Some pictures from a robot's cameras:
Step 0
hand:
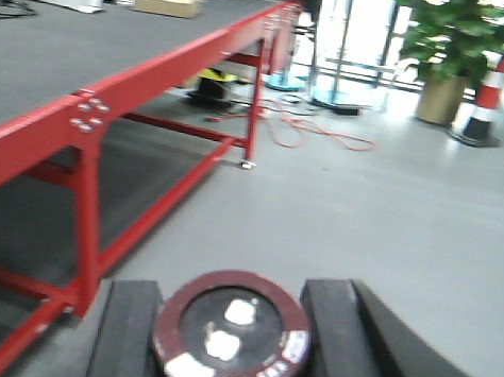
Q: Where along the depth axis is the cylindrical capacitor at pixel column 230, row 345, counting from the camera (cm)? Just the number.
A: 10
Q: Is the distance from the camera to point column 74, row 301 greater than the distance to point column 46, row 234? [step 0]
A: nope
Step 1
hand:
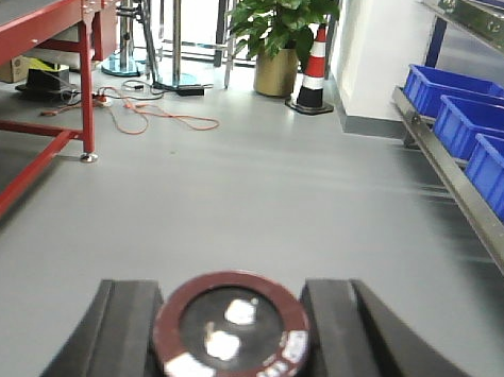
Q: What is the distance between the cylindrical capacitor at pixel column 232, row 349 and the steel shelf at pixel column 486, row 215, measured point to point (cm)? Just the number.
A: 177
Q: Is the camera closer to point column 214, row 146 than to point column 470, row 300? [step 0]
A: nope
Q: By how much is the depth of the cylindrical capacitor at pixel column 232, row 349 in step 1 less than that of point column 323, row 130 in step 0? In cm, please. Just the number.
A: 293
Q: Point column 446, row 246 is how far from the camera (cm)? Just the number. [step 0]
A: 211
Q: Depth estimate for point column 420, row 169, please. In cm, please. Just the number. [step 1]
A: 269
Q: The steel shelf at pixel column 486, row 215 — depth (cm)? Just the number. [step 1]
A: 170
